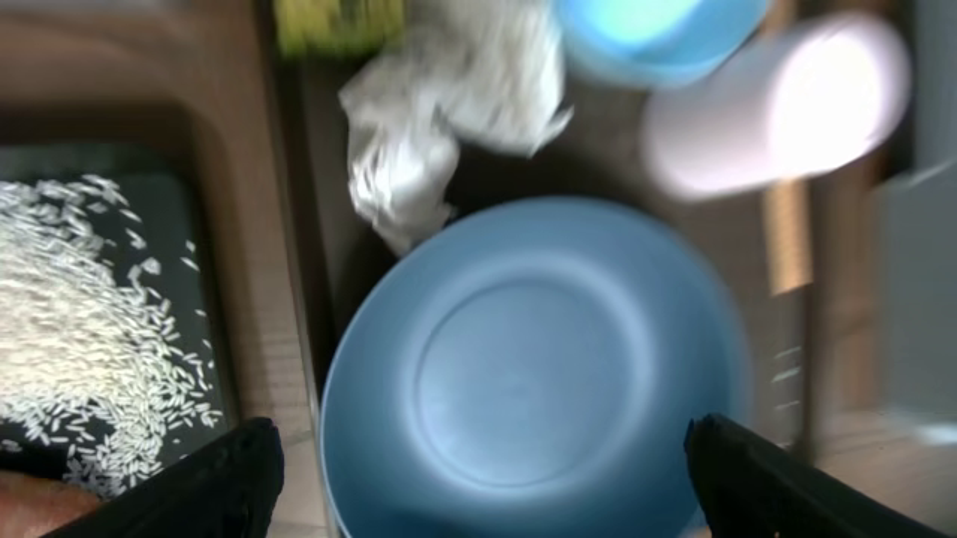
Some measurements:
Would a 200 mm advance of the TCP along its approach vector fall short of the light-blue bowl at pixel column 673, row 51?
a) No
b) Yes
a
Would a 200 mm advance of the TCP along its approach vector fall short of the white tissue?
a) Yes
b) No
b
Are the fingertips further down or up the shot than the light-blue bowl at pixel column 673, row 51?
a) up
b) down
b
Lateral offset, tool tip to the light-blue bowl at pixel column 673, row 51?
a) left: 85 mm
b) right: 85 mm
b
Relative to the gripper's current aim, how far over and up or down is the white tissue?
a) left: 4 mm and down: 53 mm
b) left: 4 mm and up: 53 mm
b
